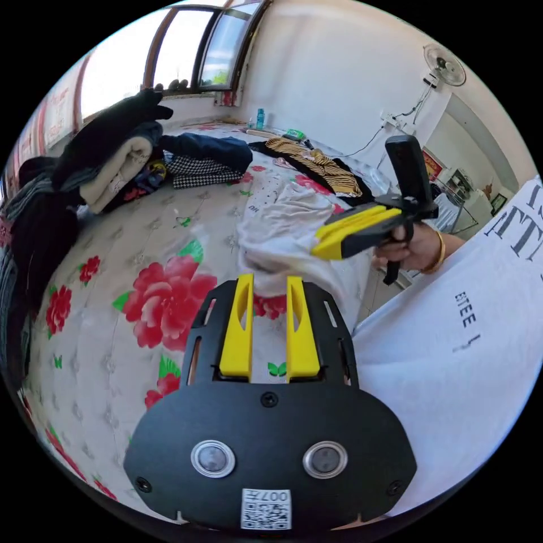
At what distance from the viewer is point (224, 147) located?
0.42 m

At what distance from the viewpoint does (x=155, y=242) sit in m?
0.35

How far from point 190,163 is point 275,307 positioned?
0.54 meters

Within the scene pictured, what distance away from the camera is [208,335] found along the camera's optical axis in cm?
7.4

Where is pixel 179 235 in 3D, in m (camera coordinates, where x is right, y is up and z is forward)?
(-0.249, 0.111, 0.375)

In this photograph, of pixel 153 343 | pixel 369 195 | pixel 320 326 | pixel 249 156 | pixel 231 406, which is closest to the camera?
pixel 231 406

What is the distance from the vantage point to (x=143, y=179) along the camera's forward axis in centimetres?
38.8

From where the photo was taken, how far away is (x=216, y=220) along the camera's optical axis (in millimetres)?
429

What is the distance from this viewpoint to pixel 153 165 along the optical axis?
0.38 metres

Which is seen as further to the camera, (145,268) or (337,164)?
(337,164)

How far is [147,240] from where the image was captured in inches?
13.57

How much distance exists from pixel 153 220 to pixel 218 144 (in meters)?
0.33

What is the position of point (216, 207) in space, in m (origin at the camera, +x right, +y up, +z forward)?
(-0.176, 0.220, 0.461)

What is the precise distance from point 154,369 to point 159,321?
9.4 centimetres

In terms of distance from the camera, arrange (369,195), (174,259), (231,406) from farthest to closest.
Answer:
(369,195)
(174,259)
(231,406)

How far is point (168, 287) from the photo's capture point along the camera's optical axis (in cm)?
29.9

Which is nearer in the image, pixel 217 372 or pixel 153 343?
pixel 217 372

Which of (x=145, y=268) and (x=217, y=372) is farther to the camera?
(x=145, y=268)

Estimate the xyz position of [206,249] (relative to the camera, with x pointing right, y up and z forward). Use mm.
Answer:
(-162, 68, 371)

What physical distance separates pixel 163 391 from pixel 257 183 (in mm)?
719

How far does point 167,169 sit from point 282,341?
653 millimetres

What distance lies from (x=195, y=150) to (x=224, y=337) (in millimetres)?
586

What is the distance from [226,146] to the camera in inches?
16.78
